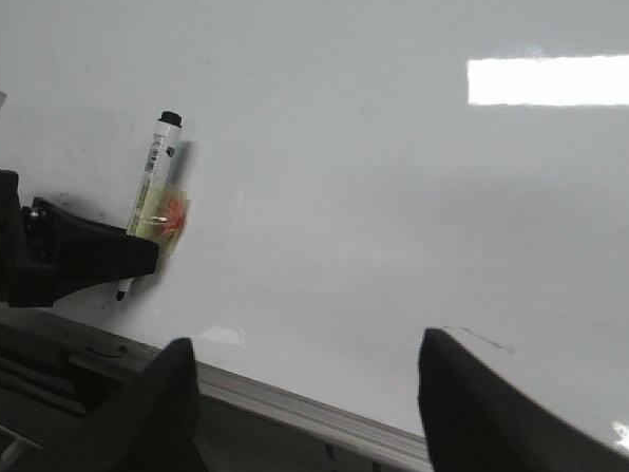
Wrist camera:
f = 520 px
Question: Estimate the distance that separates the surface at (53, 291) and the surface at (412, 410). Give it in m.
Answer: 0.196

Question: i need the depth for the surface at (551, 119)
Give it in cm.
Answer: 27.6

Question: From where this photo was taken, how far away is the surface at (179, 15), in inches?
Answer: 15.0

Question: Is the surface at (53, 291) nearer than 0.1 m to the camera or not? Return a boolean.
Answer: false

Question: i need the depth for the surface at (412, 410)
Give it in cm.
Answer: 28.2

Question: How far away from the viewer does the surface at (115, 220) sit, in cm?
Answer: 37.9

